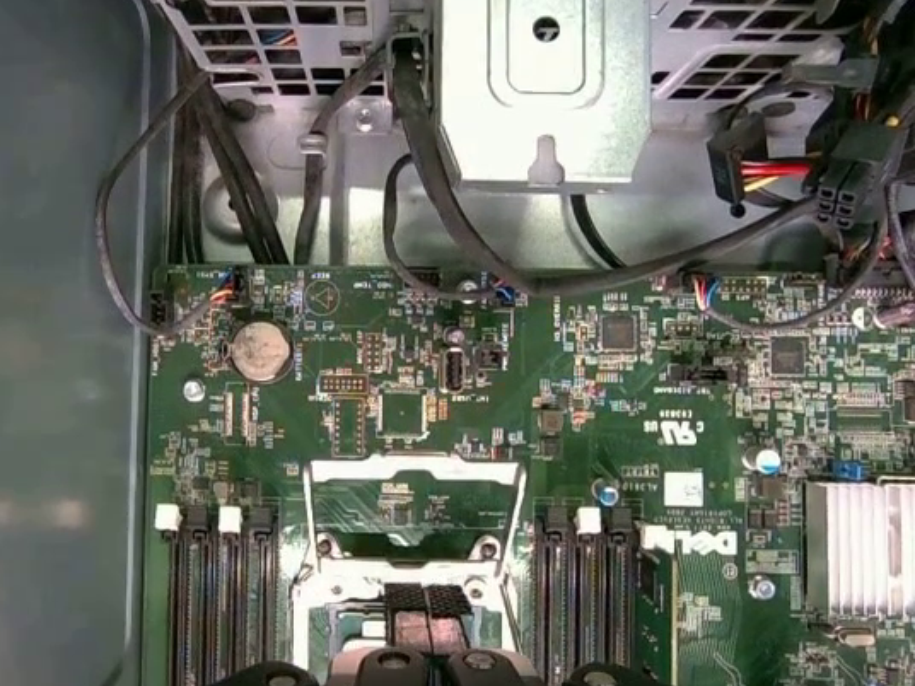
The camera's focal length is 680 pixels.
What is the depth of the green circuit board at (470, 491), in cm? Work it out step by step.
Physical size: about 22.5 cm
Opposite edges: (147, 487), (804, 497)
Apparent size = sqrt((804 - 147)^2 + (497 - 487)^2) = 657 px
Depth = focal length * physical size / apparent size = 680 * 22.5 / 657 = 23.3 cm
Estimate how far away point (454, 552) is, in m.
0.229
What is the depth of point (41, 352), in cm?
17.0
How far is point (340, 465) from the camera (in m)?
0.233
